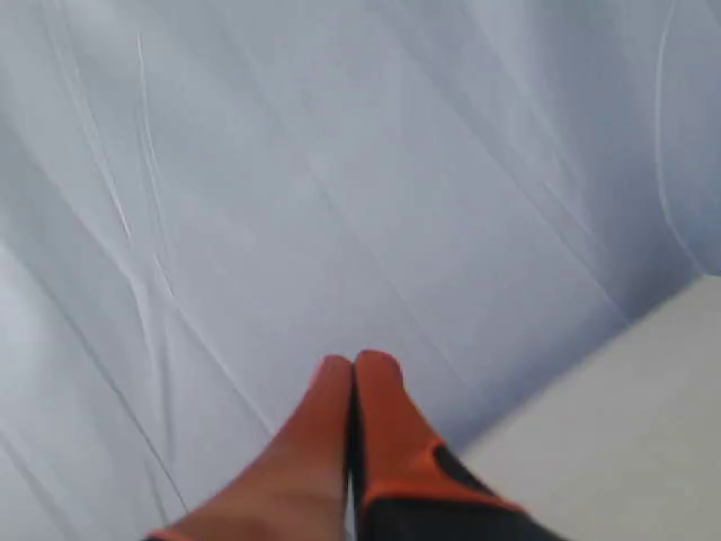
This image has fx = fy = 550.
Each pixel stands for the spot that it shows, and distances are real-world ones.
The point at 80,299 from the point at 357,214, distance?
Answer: Looks like 36.6 cm.
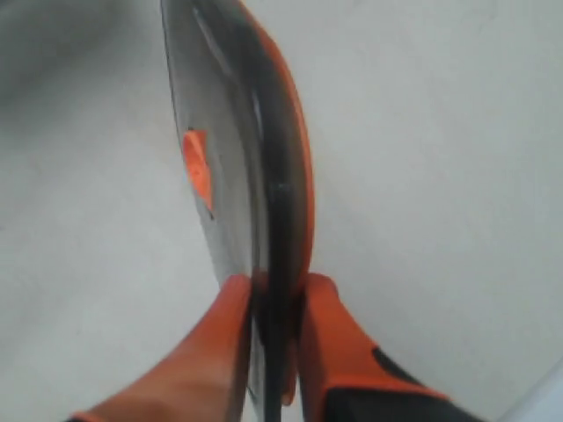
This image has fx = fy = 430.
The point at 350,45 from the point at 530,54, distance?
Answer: Looks like 17.0 cm.
